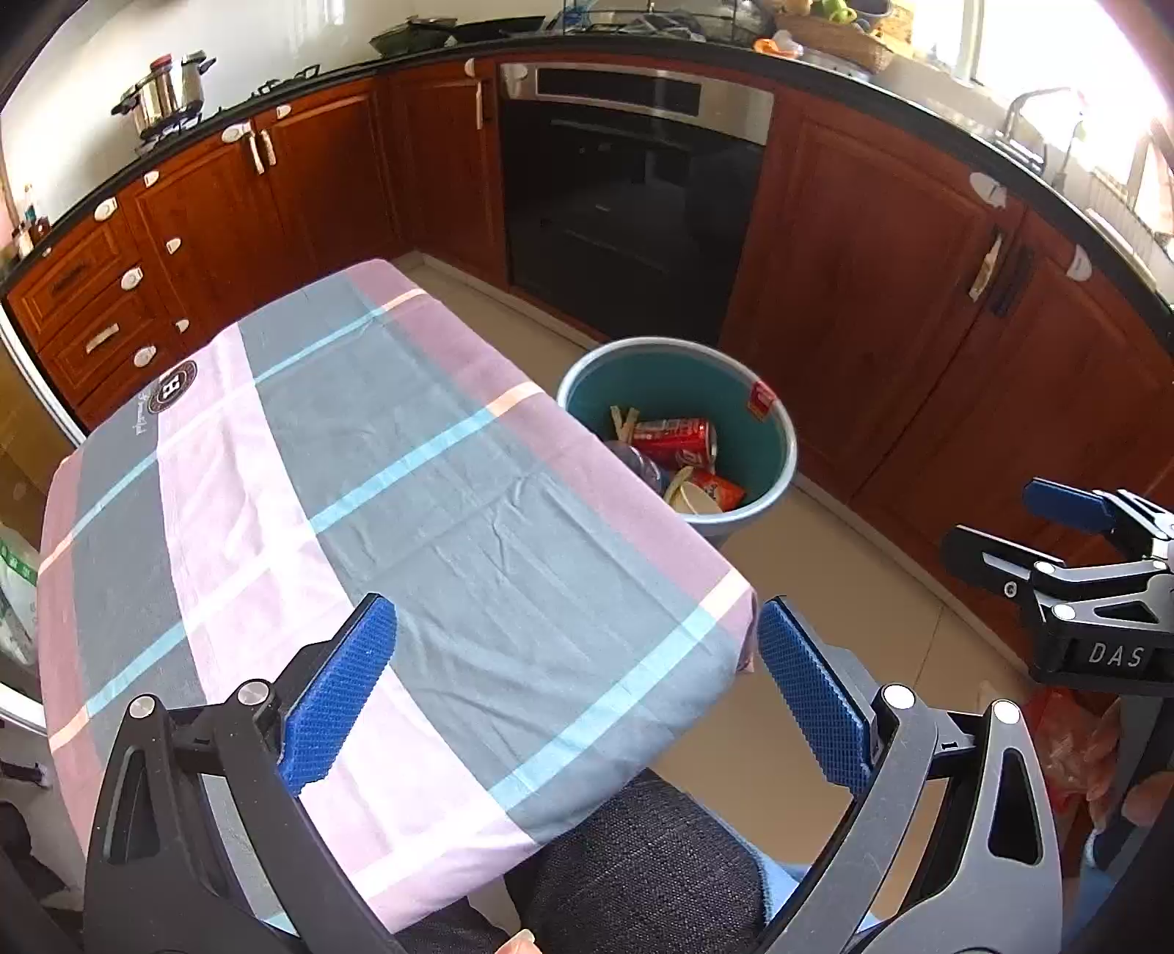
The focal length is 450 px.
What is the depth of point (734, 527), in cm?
35.0
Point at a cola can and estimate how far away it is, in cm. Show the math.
Position in the image: (679, 442)
Edge pixels: (673, 419), (673, 468)
Span in pixels = 468 - 419 = 49 px
Physical span: about 5.5 cm
Depth = focal length * physical span / span in pixels = 450 * 5.5 / 49 = 50.5 cm
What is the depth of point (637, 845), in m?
0.20
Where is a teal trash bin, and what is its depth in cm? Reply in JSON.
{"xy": [658, 376], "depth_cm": 49.8}
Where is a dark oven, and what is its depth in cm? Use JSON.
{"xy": [629, 166], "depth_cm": 64.4}
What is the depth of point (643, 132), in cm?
57.6
